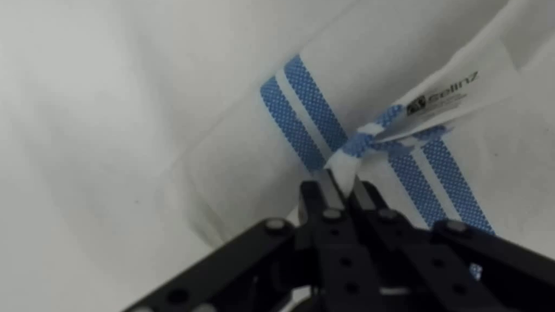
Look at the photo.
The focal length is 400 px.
**Which of the printed label and the point at (23, 118) is at the front, depth-wise? Format: JSON**
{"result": "printed label"}

**Is the separation between the point at (190, 6) and the camera under 4.3 inches? Format: JSON**
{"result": false}

**What depth does the camera see the point at (423, 264) at, in inches? Format: JSON**
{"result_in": 3.9}

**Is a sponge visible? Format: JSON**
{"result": false}

